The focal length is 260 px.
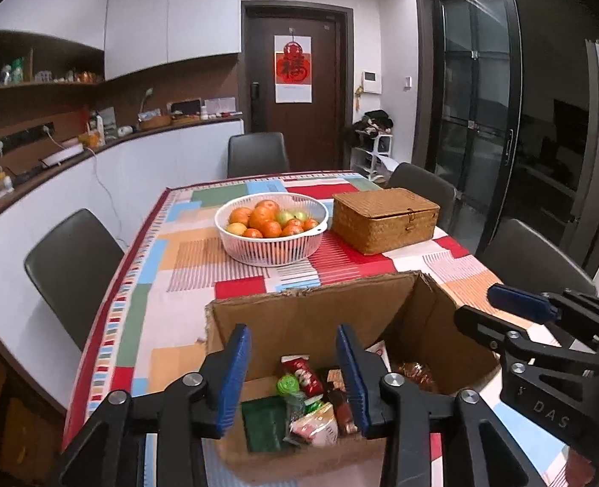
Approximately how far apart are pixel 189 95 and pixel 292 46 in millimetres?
997

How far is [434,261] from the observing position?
1.786ft

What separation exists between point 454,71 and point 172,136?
6.622 feet

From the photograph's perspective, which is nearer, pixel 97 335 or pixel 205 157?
pixel 97 335

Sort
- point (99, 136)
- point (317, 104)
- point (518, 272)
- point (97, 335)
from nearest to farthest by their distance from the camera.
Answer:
point (97, 335)
point (518, 272)
point (99, 136)
point (317, 104)

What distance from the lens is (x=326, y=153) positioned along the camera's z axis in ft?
8.038

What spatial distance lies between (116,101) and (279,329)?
230.0 cm

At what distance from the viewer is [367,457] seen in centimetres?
18.9

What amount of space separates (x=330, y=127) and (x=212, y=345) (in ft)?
8.119

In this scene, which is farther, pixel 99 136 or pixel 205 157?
pixel 205 157

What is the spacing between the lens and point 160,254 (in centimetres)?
56.6

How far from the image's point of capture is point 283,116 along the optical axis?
2.170 m

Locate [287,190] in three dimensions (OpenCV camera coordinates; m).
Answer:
(-0.044, -0.194, 0.946)

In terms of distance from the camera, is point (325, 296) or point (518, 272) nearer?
point (325, 296)

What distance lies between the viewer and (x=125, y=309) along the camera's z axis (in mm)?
395

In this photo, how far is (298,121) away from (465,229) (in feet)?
5.489

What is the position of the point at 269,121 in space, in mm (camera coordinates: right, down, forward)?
(-258, -1100, 2165)

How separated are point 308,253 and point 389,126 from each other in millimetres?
1936

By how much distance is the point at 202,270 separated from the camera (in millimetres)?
516

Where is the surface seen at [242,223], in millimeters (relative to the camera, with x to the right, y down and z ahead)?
(-134, -49, 606)

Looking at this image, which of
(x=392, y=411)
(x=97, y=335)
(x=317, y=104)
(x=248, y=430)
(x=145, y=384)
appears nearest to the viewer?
(x=392, y=411)

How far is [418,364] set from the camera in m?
0.267

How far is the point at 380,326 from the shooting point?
297 mm
